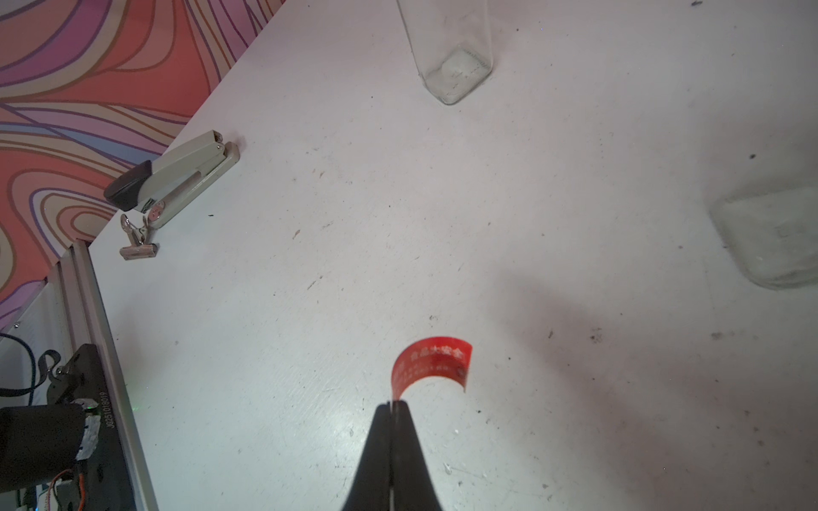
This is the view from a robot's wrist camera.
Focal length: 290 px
What's the distance to the stapler at 163,183 from the camera position?
around 13.5 in

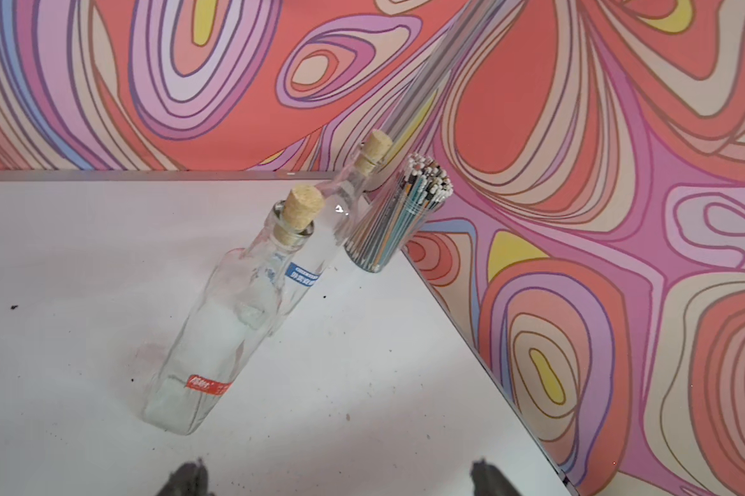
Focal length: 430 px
What's the distance to the red label at 197,382 from the camera position?
around 13.6 in

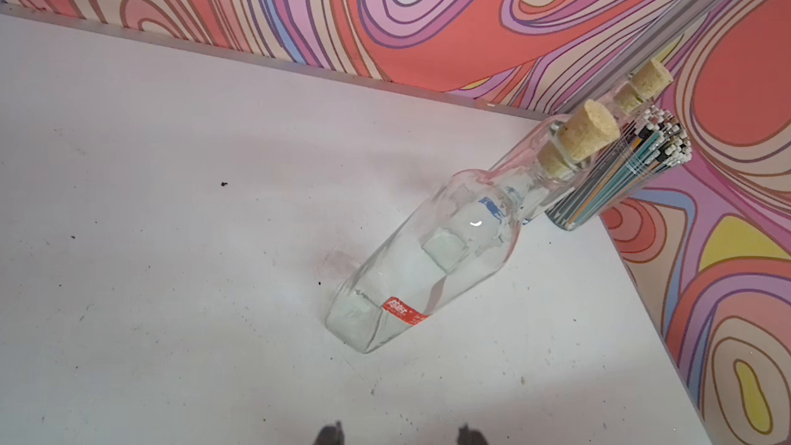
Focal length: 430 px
What's the distance to the bottle at 450,246 from the camera position?
around 10.3 in

